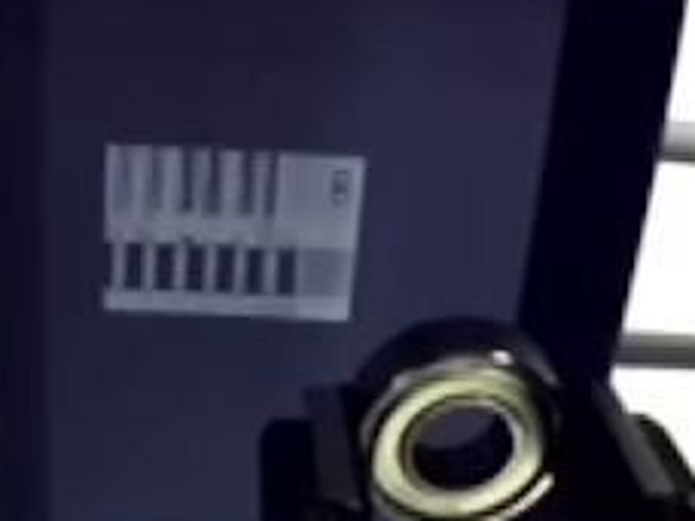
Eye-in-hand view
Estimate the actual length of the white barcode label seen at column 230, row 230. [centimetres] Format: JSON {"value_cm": 5.1}
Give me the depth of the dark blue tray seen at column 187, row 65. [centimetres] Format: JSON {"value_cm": 21.6}
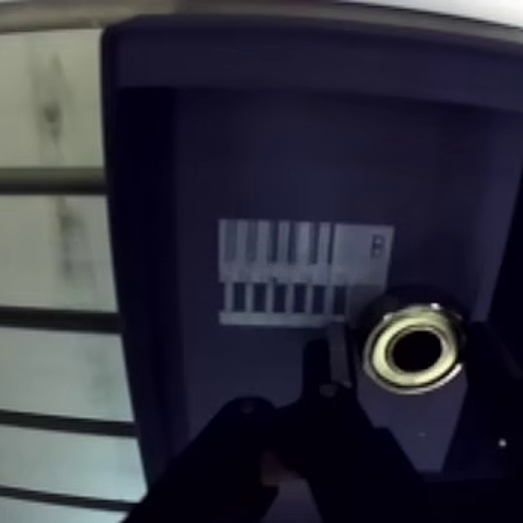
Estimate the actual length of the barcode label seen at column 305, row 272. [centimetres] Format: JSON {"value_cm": 5.0}
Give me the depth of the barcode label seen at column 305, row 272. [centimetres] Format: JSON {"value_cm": 17.2}
